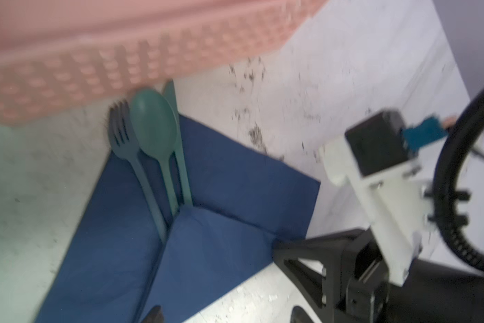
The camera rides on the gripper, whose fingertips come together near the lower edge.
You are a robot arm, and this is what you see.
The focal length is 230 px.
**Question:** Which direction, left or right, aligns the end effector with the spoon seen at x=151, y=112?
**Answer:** left

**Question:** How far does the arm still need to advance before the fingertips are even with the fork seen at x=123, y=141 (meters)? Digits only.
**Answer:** 0.126

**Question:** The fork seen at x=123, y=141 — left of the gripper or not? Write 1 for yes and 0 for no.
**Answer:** 1

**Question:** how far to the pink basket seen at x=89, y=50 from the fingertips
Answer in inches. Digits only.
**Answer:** 5.9

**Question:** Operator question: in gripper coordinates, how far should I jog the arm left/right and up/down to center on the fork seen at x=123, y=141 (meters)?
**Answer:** left: 0.084, then up: 0.034

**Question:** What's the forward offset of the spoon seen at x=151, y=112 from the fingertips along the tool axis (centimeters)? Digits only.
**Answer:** 14.1

